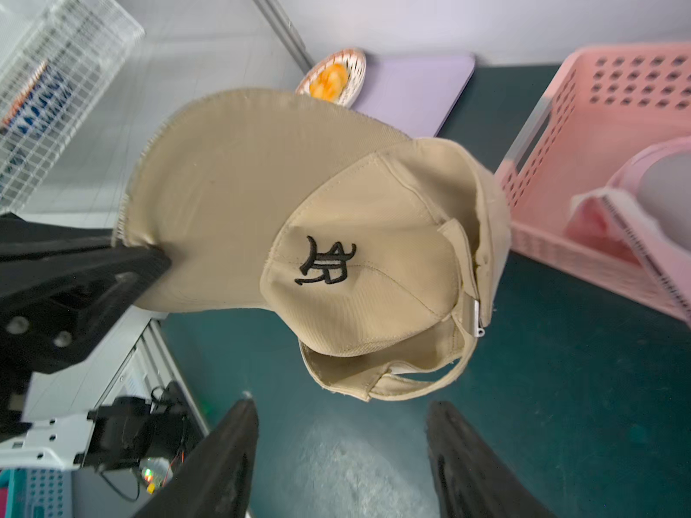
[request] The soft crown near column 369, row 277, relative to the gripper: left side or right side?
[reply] right
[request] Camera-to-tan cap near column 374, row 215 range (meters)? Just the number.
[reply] 0.185
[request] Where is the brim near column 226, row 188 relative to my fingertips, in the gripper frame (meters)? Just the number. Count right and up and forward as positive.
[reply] [-0.059, 0.048, 0.088]
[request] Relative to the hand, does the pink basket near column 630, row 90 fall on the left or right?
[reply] right
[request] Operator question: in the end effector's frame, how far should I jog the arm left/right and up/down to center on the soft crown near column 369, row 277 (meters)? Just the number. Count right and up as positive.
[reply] [0.023, -0.022]
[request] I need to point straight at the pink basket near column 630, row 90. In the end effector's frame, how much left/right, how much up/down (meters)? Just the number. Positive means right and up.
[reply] [0.319, 0.095]
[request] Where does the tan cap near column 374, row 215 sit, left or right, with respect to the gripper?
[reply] right
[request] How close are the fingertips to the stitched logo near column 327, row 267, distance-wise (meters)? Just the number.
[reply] 0.111
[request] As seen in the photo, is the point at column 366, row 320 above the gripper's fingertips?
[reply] yes
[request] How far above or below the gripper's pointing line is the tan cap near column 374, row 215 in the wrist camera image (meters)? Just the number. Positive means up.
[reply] 0.025
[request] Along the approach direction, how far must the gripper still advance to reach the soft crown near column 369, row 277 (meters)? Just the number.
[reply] 0.119
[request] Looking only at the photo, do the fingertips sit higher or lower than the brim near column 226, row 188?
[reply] lower
